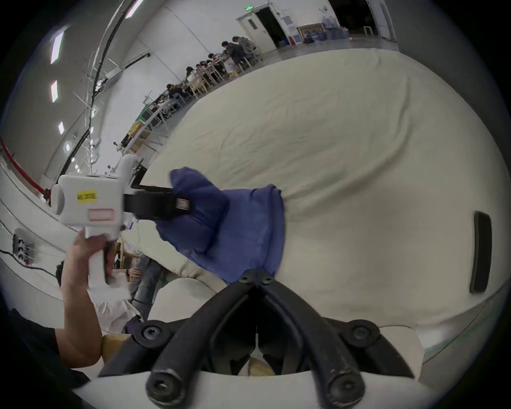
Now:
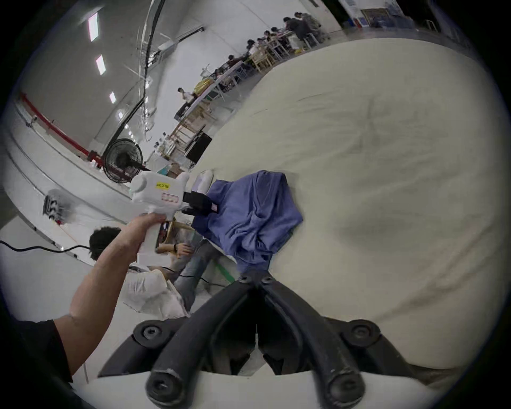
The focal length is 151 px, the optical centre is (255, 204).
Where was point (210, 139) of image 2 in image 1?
[145, 170]
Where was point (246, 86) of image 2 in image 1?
[180, 115]
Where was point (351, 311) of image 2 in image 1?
[194, 266]
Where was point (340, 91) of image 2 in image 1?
[216, 130]
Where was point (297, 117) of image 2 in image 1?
[188, 156]
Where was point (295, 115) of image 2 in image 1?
[188, 154]
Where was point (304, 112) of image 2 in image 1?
[192, 151]
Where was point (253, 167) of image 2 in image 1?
hidden
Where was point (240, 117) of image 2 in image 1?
[162, 155]
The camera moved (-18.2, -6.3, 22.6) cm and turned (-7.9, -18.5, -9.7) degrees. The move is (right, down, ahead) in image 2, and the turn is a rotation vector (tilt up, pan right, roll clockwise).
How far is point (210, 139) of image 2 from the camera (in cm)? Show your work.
Same point in image 1: (145, 170)
Lens distortion: too large to triangulate
Depth by eye ≈ 173.6 cm
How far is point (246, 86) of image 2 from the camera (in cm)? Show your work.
Same point in image 1: (180, 115)
Lens distortion: too large to triangulate
Depth by eye ≈ 376.0 cm
